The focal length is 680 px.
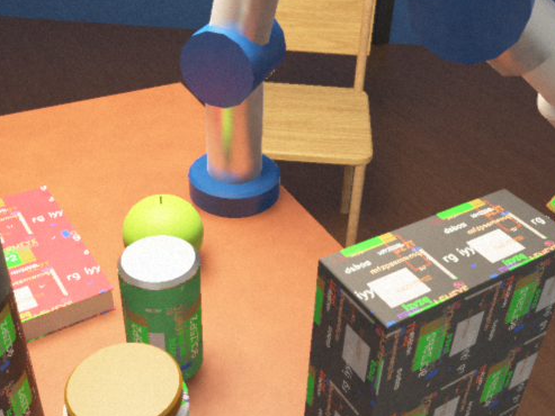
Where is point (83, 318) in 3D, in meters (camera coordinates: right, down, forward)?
(-0.186, 0.106, 0.665)

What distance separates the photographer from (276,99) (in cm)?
203.8

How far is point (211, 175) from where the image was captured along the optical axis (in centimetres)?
81.4

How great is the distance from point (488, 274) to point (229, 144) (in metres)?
0.428

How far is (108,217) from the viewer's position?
2.626ft

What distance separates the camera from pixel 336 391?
43.6 cm

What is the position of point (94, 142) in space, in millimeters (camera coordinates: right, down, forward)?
(-249, -90, 938)

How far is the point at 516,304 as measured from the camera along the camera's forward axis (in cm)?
43.1

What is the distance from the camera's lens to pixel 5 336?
18.57 inches

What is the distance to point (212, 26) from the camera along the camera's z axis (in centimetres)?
70.0

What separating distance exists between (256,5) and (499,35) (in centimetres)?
28.2

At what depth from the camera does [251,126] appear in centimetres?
76.7

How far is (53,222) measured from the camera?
745mm

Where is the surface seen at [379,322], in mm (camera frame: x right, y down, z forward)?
(55, 61, 367)

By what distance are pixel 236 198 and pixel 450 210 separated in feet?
1.225
